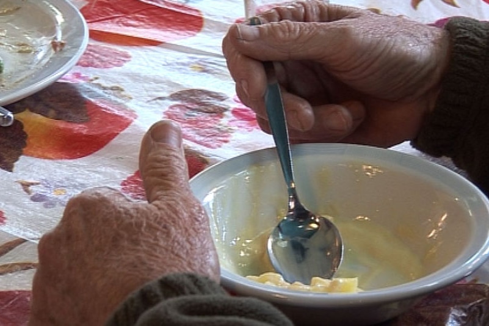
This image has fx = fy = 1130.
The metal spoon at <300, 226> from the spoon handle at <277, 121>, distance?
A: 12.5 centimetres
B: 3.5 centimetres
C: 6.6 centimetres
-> C: 6.6 centimetres
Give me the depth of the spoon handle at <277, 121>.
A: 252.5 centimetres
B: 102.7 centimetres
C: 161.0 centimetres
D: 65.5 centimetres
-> D: 65.5 centimetres
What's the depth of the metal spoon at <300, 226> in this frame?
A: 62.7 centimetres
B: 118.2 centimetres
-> A: 62.7 centimetres
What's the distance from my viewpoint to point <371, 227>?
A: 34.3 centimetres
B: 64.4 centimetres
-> B: 64.4 centimetres
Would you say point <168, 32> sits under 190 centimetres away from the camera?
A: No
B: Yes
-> B: Yes
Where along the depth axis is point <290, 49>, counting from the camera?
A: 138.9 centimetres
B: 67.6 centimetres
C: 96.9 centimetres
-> B: 67.6 centimetres
